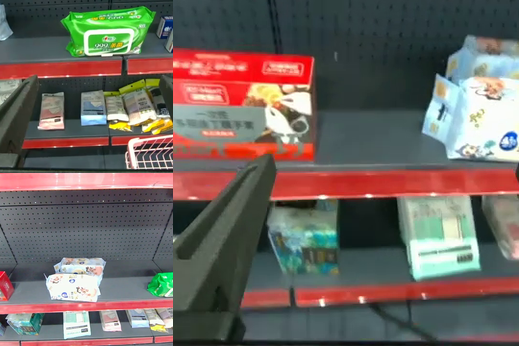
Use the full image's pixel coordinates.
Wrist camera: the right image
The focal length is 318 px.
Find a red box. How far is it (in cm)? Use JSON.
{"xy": [202, 101], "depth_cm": 36.1}
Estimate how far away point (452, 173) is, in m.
0.455
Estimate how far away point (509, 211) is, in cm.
84.6
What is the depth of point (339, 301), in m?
0.732
